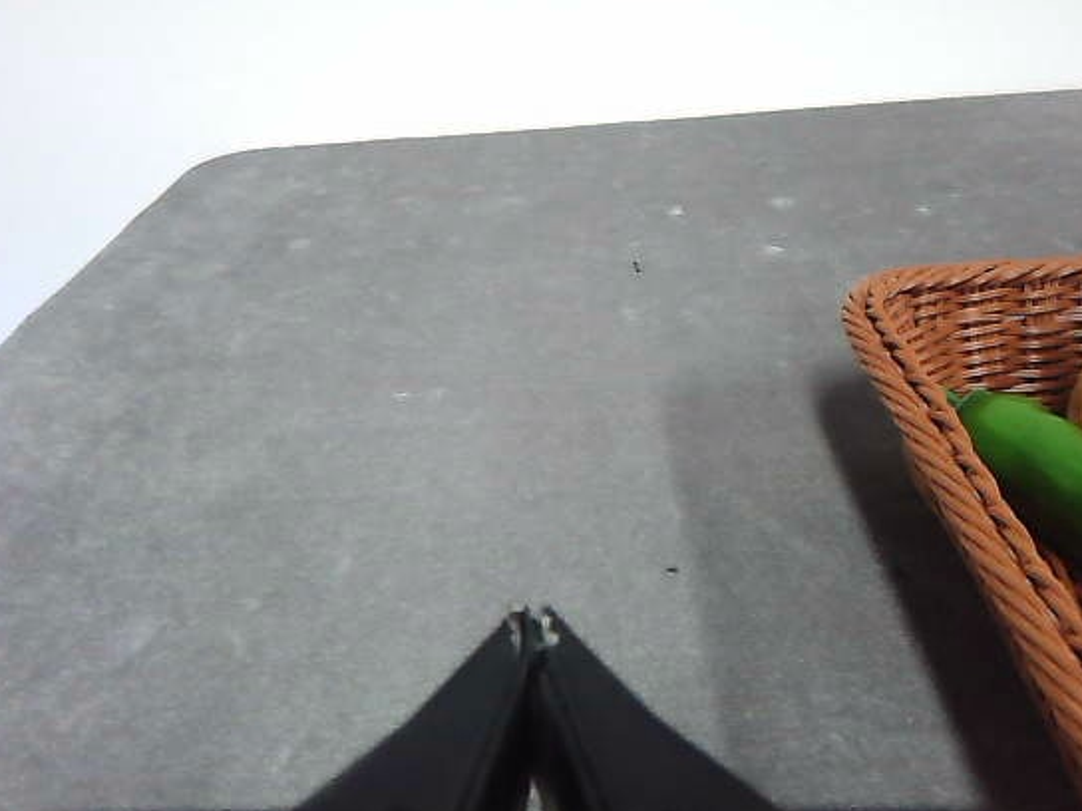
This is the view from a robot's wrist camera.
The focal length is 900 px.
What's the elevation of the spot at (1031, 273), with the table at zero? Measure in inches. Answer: about 2.4 in
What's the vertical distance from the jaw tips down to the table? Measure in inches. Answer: about 4.5 in
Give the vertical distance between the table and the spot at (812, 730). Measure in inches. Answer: about 0.0 in
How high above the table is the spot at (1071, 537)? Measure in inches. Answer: about 1.1 in
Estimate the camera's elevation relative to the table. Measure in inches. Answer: about 8.4 in
